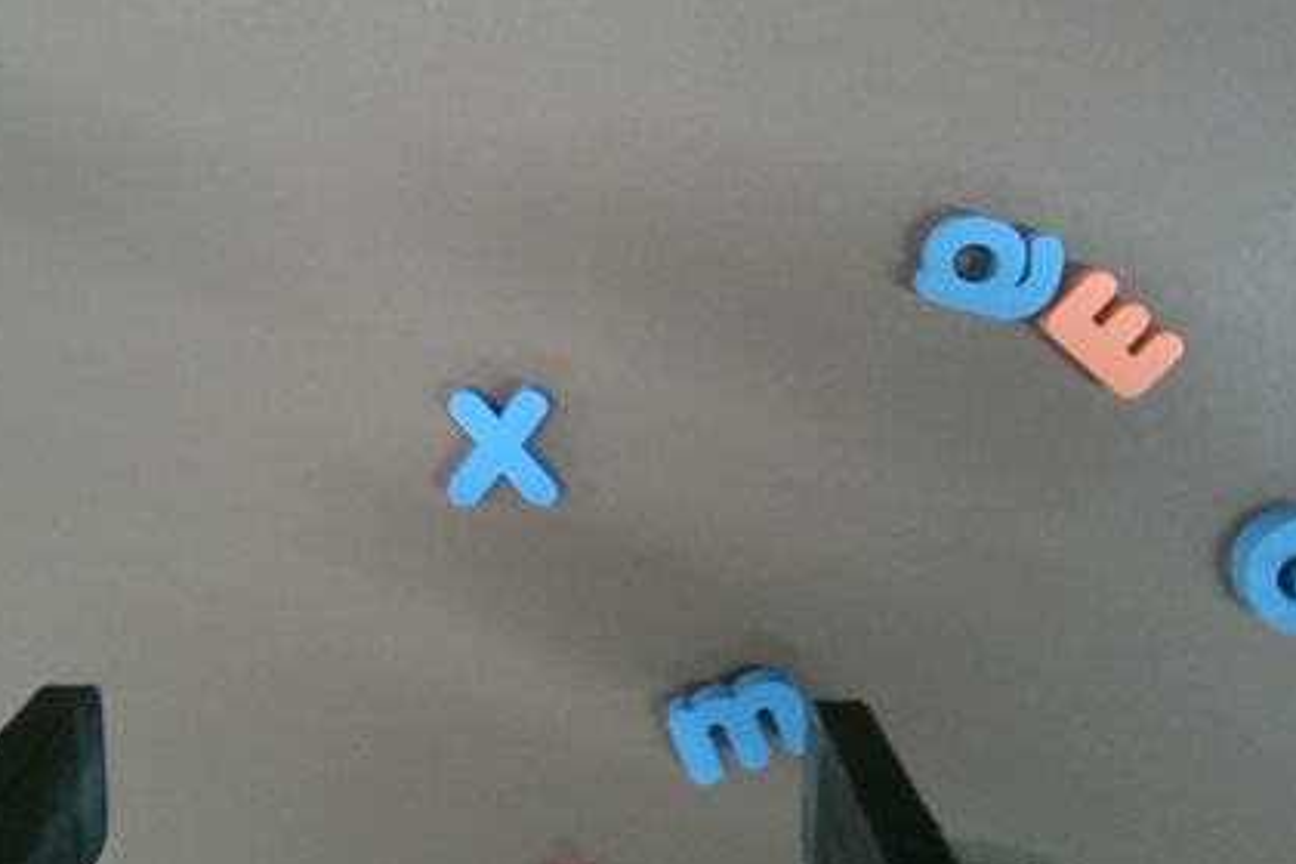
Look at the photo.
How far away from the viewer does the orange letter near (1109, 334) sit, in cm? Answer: 29.9 centimetres
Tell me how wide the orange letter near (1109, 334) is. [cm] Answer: 2.0 centimetres
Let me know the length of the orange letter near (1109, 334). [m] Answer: 0.033 metres
